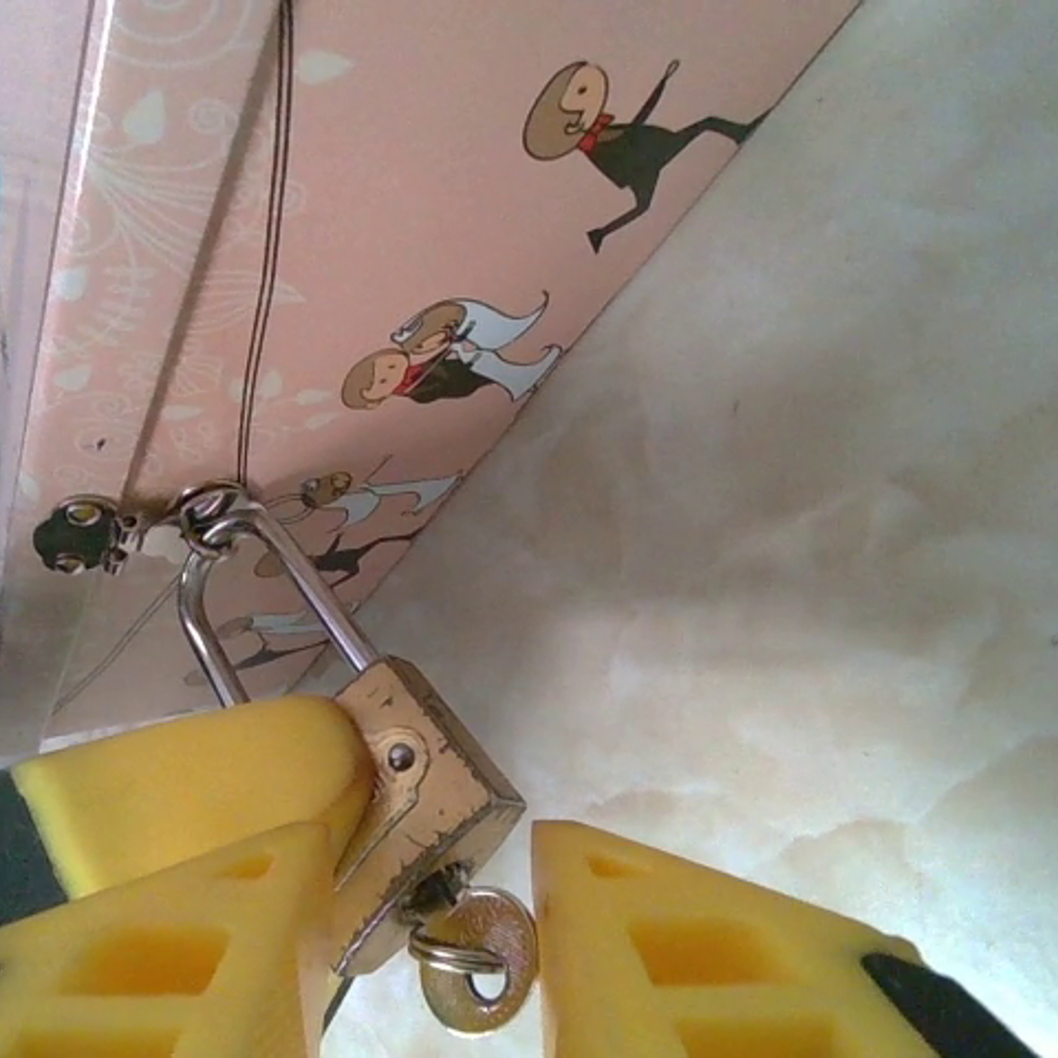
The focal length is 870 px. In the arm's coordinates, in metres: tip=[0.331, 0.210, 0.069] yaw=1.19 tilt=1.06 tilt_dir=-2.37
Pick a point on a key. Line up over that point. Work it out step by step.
Key: pixel (477, 970)
Spot straight below the gripper: (765, 765)
Offset right in the image ≈ 0.002 m
Offset up in the image ≈ -0.013 m
Image right, in the arm's axes = (cos(yaw), sin(yaw)) = (cos(1.19), sin(1.19)) = (0.372, 0.928)
Image up, in the arm's axes = (-sin(yaw), cos(yaw)) = (-0.928, 0.372)
Move = offset right * image right + offset up * image up = 0.002 * (0.372, 0.928) + (-0.013) * (-0.928, 0.372) = (0.013, -0.003) m
New position = tip + move = (0.331, 0.210) + (0.013, -0.003) = (0.344, 0.207) m
Distance to move = sqrt(0.013^2 + (-0.003)^2) = 0.013 m
Lined up before the move (within 0.02 m)? 0.013 < 0.02, so yes
